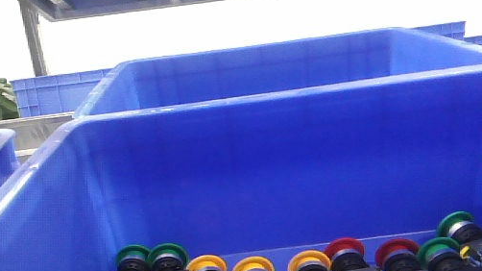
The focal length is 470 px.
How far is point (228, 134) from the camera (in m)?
0.427
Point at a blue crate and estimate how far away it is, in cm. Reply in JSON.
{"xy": [174, 80], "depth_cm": 72.6}
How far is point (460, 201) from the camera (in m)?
0.470
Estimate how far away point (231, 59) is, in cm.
71.8
